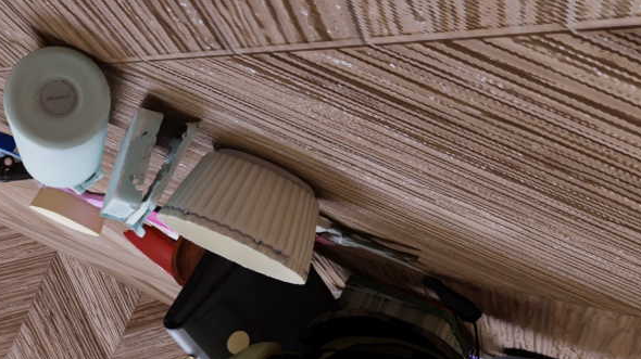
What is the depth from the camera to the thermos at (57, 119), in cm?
70.2
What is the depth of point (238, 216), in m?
0.68
